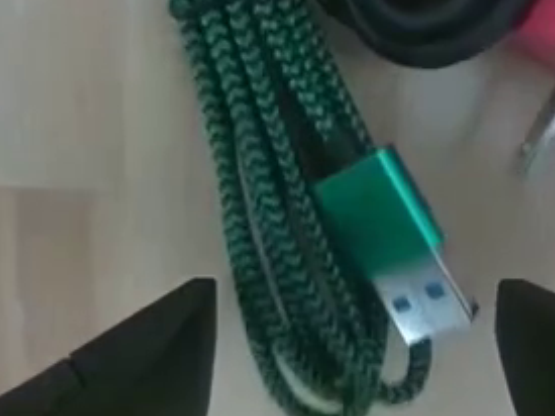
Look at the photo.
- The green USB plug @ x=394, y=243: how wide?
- 1.4 cm
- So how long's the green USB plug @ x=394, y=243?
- 2.9 cm
